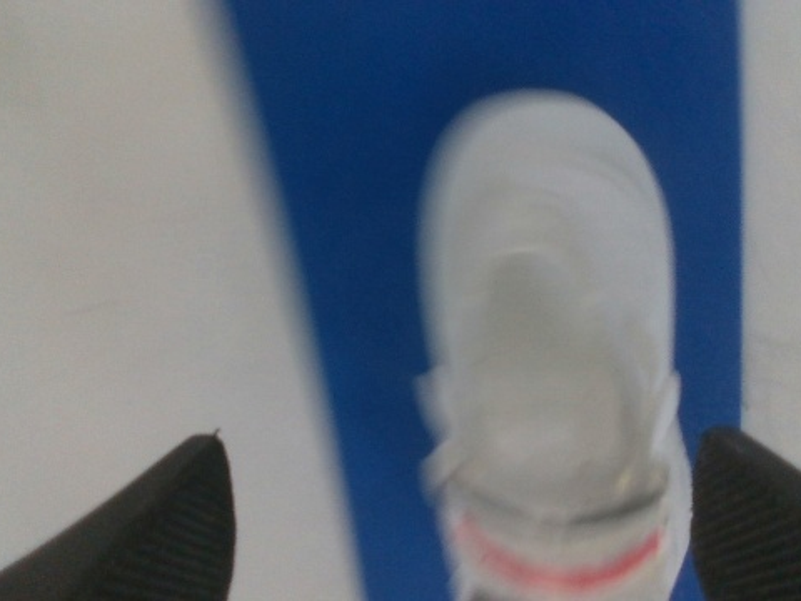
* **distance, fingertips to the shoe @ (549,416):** 8 cm
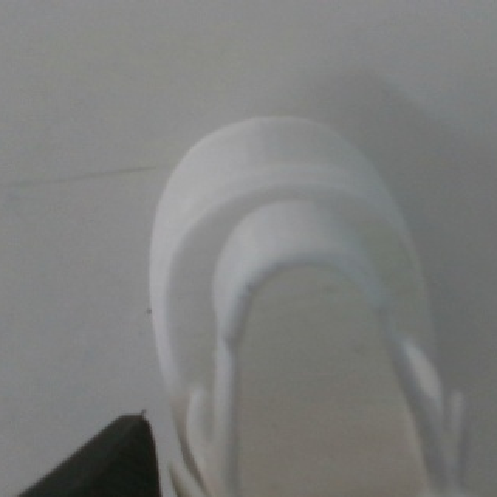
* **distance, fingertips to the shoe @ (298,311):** 3 cm
